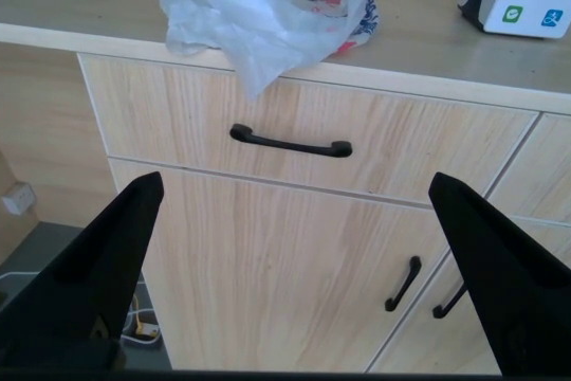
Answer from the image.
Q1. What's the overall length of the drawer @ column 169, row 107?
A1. about 17.0 in

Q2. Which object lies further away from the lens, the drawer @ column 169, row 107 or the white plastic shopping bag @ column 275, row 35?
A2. the drawer

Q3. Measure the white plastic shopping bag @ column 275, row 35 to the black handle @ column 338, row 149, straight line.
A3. about 5.1 in

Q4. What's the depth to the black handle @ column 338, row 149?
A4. about 13.9 in

